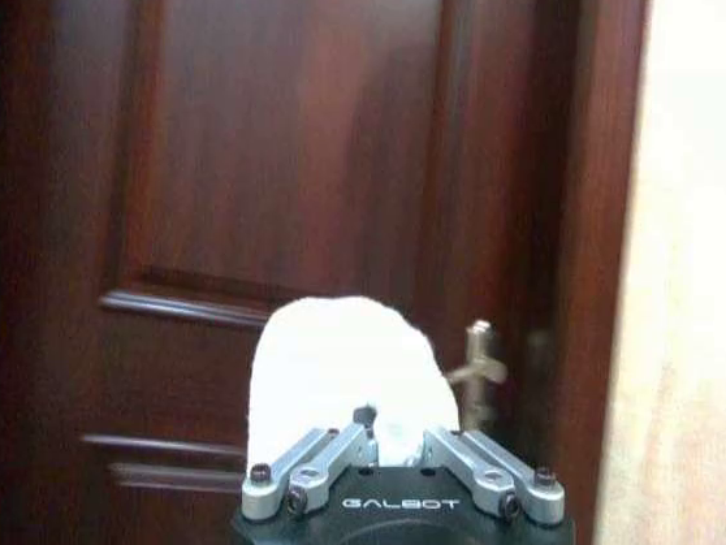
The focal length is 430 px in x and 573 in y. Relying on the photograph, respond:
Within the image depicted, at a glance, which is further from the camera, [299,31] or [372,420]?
[299,31]

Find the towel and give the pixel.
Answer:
[333,372]

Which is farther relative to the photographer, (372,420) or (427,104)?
(427,104)

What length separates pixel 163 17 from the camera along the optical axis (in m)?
0.484

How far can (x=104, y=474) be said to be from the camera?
1.540 ft

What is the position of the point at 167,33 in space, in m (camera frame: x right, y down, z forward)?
(-0.223, -0.205, 0.487)

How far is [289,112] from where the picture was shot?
1.715 feet

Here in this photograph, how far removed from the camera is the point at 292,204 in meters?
0.517

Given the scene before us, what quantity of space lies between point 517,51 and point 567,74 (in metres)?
0.070

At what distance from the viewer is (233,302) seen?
20.04 inches

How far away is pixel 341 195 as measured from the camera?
527 millimetres

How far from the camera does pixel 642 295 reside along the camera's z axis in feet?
1.723

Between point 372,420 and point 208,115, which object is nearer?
point 372,420

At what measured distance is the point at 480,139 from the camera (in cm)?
55.9

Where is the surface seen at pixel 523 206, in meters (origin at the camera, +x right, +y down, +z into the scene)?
(0.215, -0.066, 0.563)

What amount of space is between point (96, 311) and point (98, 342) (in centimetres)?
2.5

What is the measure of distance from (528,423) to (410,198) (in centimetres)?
27.4

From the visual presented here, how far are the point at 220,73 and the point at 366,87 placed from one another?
176mm
